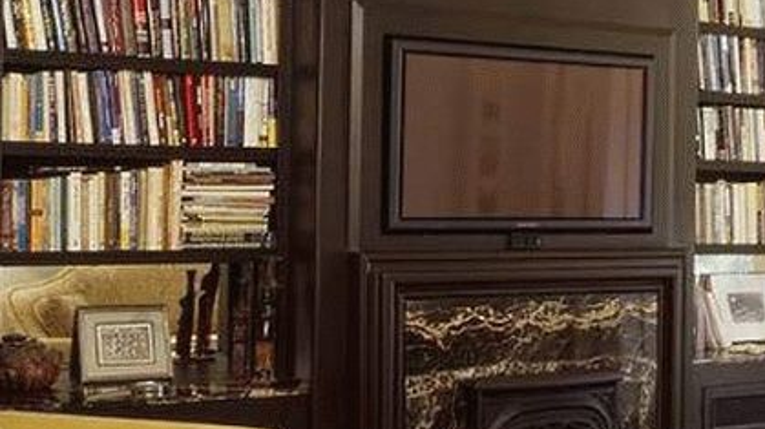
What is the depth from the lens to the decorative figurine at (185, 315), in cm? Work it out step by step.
Edge pixels: (191, 269), (182, 362)
Actual size parallel to the image plane ≈ 28.7 cm
Apparent size = √((191 − 182)² + (362 − 269)²) = 93 px
Focal length ≈ 1350 px
Depth = focal length × actual size / apparent size = 1350 × 28.7 / 93 = 416.6 cm
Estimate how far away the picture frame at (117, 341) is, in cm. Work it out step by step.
Edge pixels: (73, 345), (171, 345)
Actual size parallel to the image plane ≈ 27.6 cm
Apparent size = 171 − 73 = 98 px
Depth = focal length × actual size / apparent size = 1350 × 27.6 / 98 = 380.2 cm
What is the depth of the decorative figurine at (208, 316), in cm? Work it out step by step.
Edge pixels: (212, 264), (201, 357)
Actual size parallel to the image plane ≈ 29.1 cm
Apparent size = √((212 − 201)² + (357 − 264)²) = 94 px
Depth = focal length × actual size / apparent size = 1350 × 29.1 / 94 = 417.9 cm
